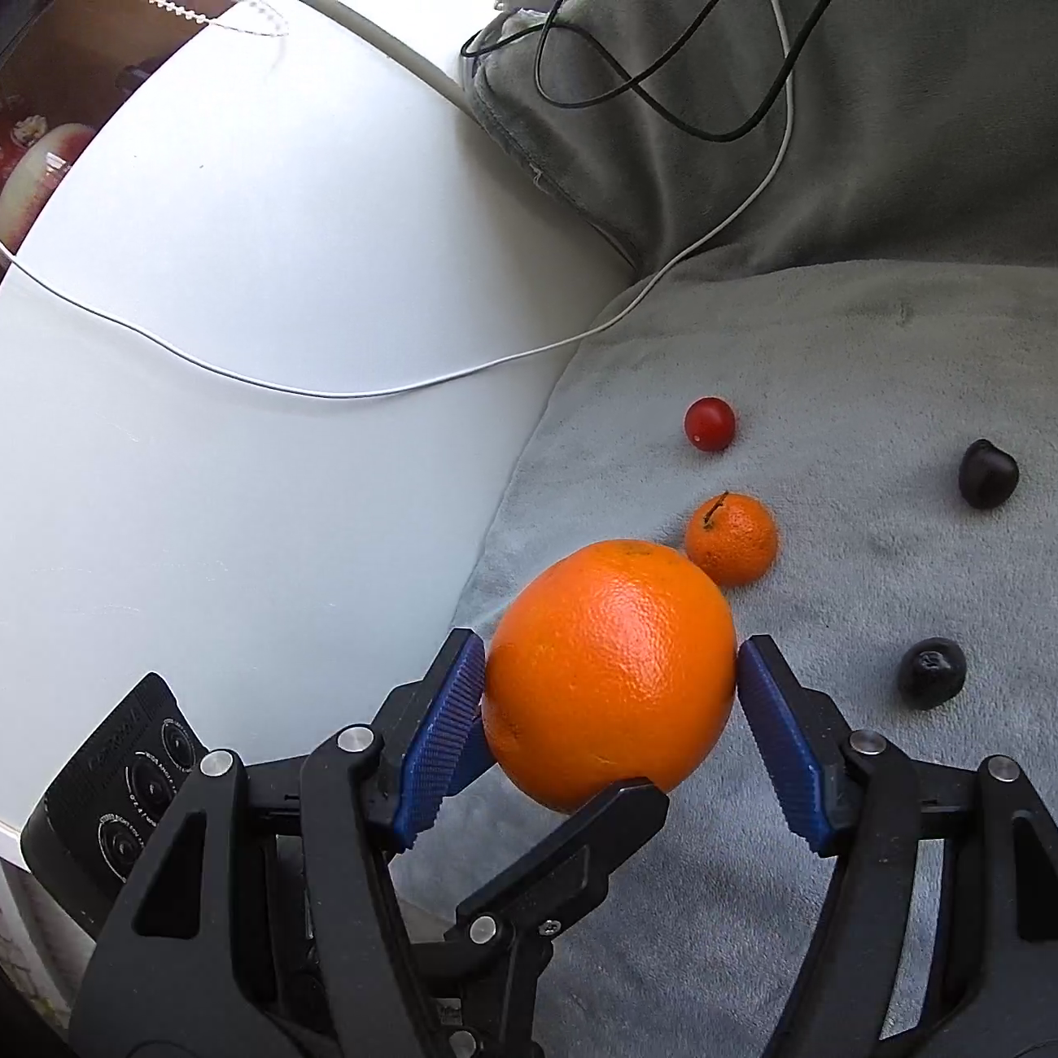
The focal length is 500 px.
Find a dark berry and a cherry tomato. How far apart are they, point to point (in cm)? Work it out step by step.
Dark berry: pixel (932, 672), depth ~ 12.1 cm
Cherry tomato: pixel (710, 424), depth ~ 22.5 cm
Offset across the image ~ 10.1 cm
Depth offset = 22.5 - 12.1 = 10.4 cm
Straight-line distance = sqrt(offset across the image**2 + depth offset**2) = sqrt(10.1**2 + 10.4**2) = 14.5 cm
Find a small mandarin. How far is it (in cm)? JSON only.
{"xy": [731, 539], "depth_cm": 18.2}
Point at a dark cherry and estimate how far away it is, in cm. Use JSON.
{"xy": [987, 474], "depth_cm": 13.2}
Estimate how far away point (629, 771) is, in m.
0.100
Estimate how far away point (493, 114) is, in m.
0.237
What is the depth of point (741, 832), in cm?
15.0
